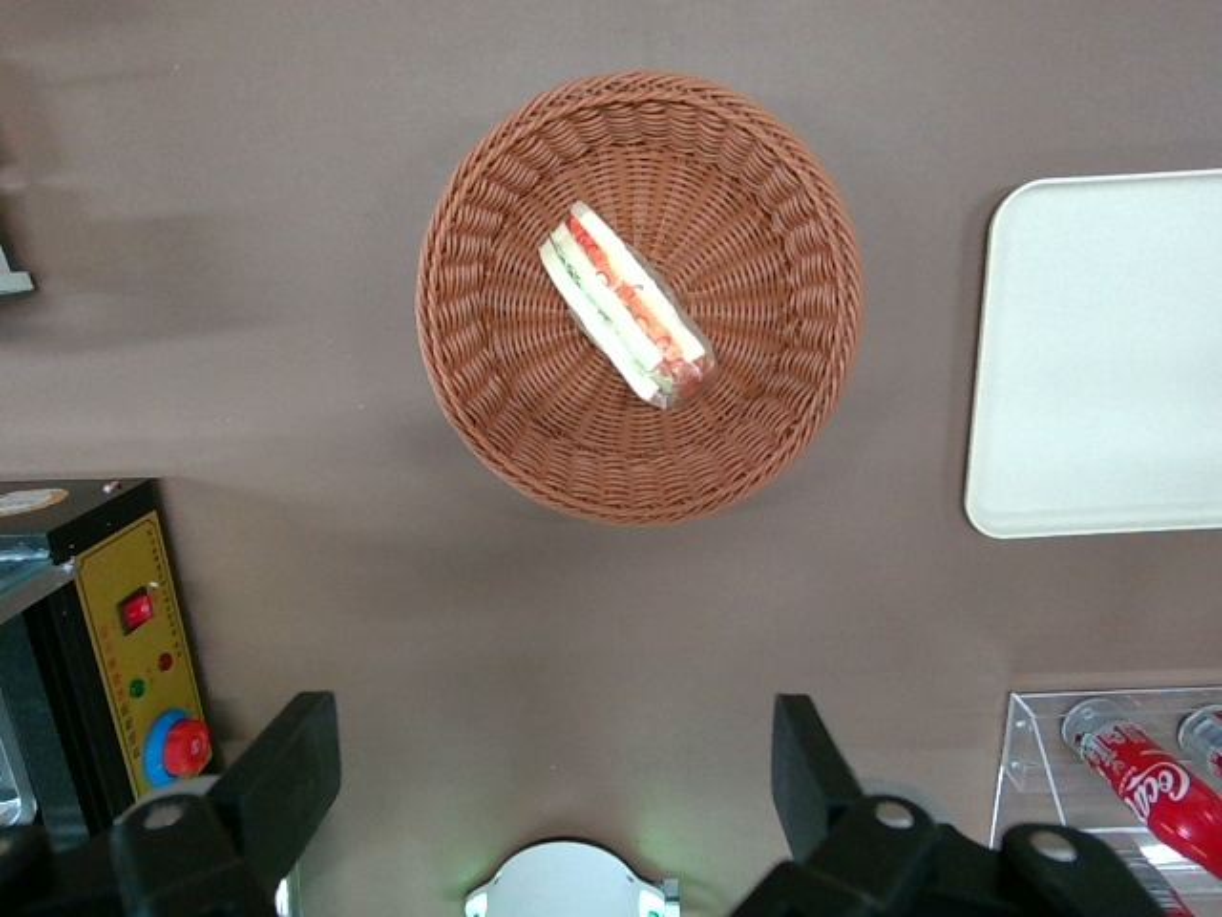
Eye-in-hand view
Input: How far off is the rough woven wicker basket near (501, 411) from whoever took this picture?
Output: Roughly 54.1 centimeters.
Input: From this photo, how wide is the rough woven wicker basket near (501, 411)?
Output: I'd estimate 29.0 centimeters.
